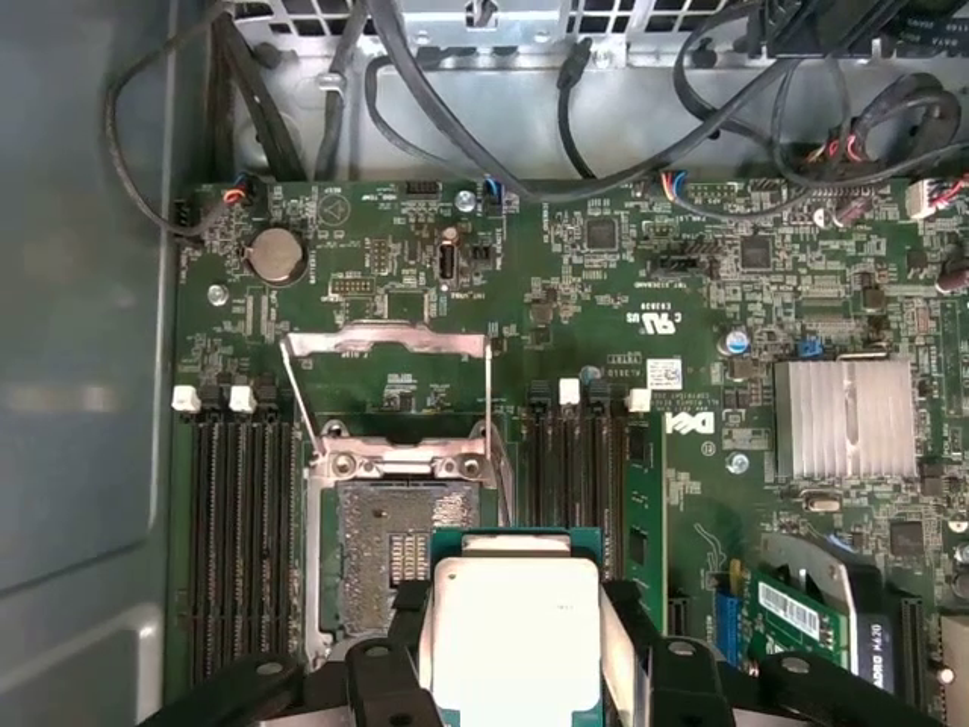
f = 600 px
I'm about to grab the finned heatsink. How wide is it?
46 mm

Where along the depth axis is the cpu cover, counting from the camera?
226 mm

how far away is the finned heatsink from the camera in this shot
210 mm

Roughly how far is the finned heatsink at (844, 417) from the green motherboard at (651, 288) in the actual scene?
81 mm

